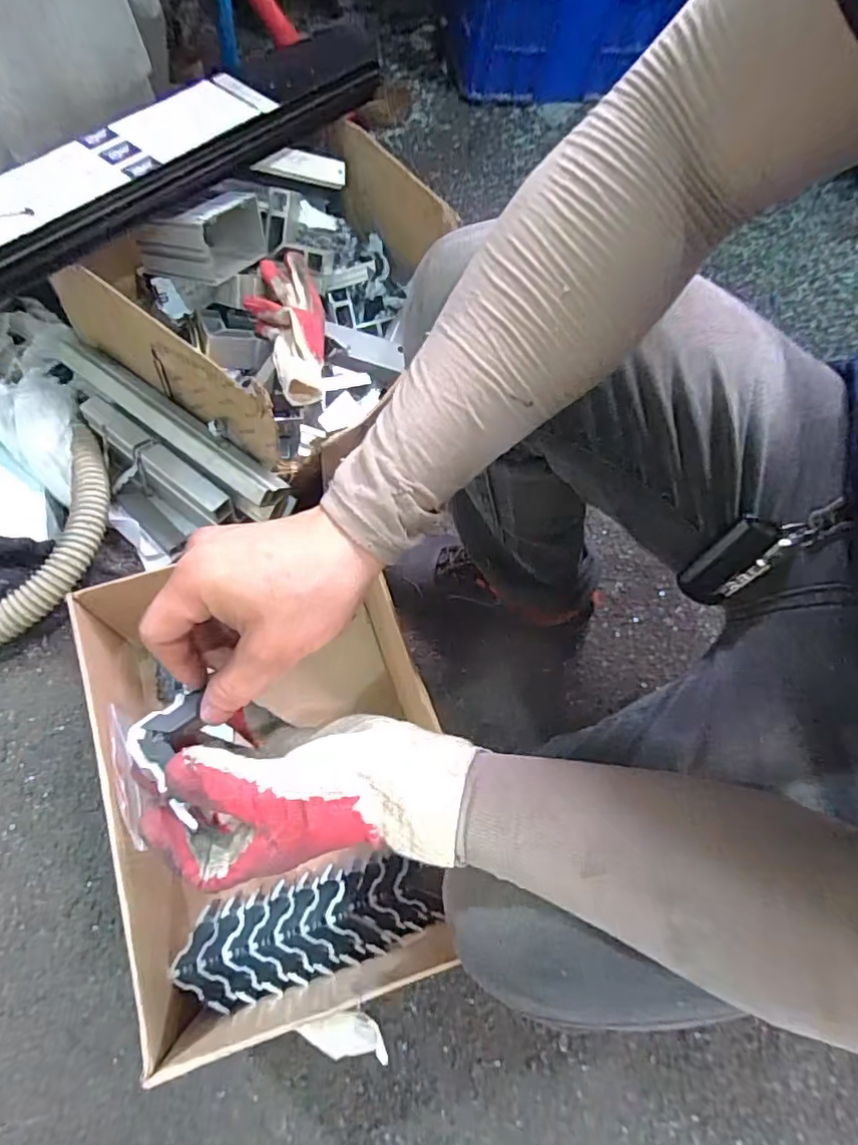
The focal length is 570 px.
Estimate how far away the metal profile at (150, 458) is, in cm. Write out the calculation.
Edges: (82, 402), (227, 516)
Real size ~ 23.9 cm
Size in the image = sqrt((227 - 82)**2 + (516 - 402)**2) = 184 px
Distance = focal length * real size / size in the image = 570 * 23.9 / 184 = 74.0 cm
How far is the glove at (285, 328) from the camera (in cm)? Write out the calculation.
Edges: (261, 260), (321, 400)
Real size ~ 20.4 cm
Size in the image = sqrt((321 - 261)**2 + (400 - 260)**2) = 152 px
Distance = focal length * real size / size in the image = 570 * 20.4 / 152 = 76.5 cm
